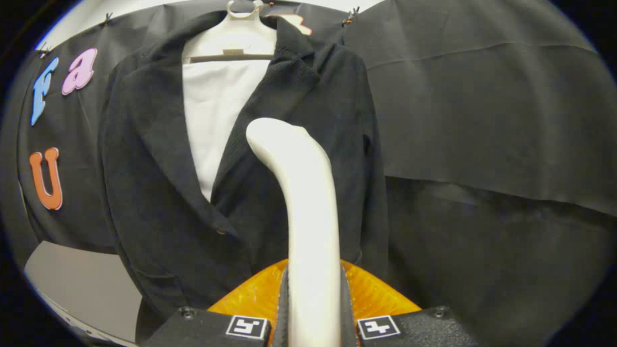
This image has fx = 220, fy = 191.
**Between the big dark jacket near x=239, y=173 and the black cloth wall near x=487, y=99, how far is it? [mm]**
506

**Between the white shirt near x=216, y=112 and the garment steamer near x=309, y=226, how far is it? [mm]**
194

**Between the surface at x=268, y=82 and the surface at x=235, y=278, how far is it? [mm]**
278

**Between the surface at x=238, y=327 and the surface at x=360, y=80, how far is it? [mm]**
331

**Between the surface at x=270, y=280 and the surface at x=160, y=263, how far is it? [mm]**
208

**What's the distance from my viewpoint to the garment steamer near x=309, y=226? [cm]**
11

